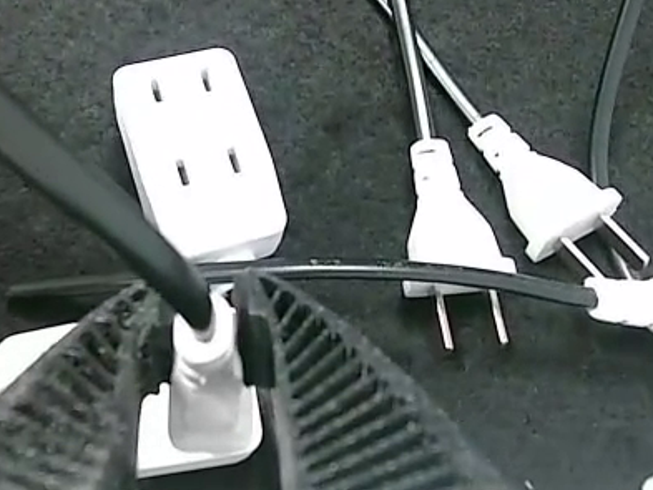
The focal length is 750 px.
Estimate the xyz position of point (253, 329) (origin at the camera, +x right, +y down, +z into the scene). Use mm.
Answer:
(-12, 14, 121)

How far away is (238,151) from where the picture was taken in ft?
0.543

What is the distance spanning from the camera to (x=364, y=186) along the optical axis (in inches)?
7.47

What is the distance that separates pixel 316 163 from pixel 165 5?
6.2 cm

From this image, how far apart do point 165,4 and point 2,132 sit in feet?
0.453

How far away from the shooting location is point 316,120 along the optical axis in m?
0.195

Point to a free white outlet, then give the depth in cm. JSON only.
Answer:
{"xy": [200, 150], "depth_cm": 16.4}

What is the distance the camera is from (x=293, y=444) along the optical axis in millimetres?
95

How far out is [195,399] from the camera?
0.406 ft

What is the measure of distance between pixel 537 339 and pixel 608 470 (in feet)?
0.101

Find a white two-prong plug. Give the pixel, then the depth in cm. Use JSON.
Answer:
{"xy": [210, 367], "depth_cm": 11.9}

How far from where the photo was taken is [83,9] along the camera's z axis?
196mm

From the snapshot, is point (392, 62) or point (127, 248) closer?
point (127, 248)

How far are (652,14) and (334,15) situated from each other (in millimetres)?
97

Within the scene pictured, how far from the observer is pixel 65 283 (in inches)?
6.47

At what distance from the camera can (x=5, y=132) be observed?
0.244 ft

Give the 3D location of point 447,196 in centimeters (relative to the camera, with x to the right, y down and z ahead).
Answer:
(2.8, -1.1, 18.1)

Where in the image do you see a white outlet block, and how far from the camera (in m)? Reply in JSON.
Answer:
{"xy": [153, 449], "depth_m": 0.148}

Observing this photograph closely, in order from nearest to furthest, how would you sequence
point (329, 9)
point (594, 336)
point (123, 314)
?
point (123, 314) < point (594, 336) < point (329, 9)

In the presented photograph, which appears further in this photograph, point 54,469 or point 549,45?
point 549,45
